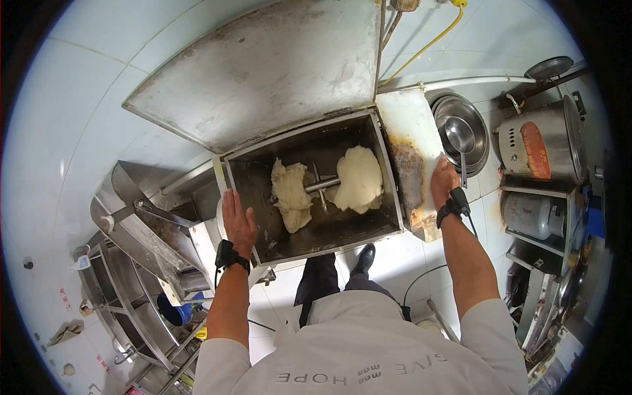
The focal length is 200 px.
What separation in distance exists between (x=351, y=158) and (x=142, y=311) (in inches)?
62.69

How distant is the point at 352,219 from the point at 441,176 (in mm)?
397

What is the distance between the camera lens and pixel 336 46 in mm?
243

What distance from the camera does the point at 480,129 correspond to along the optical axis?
61.4cm

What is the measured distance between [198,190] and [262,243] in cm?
61.1

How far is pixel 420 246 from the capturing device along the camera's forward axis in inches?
49.06

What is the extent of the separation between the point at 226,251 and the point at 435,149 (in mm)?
571

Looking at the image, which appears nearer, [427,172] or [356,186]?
[427,172]

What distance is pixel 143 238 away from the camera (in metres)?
0.531

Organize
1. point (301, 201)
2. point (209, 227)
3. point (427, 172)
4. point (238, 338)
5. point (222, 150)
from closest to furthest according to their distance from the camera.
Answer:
1. point (238, 338)
2. point (427, 172)
3. point (222, 150)
4. point (209, 227)
5. point (301, 201)

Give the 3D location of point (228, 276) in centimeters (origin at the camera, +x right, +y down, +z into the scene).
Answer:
(-17.7, 16.1, 39.6)

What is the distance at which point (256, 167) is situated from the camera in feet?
2.291

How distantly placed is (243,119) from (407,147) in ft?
1.281

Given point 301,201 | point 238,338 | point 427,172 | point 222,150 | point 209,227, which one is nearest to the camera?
point 238,338

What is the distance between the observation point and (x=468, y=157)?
609 mm

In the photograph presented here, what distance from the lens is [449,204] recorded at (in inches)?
14.43

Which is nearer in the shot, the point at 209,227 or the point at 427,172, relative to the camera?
the point at 427,172

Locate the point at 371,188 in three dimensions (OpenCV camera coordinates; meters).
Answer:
(0.179, -0.040, 0.565)

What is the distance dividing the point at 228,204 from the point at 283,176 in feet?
0.824

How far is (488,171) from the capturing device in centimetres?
112.4

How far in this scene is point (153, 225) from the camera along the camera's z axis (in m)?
0.404

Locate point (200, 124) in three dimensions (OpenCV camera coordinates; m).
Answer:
(-0.225, -0.161, 0.354)

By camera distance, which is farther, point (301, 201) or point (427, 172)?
point (301, 201)
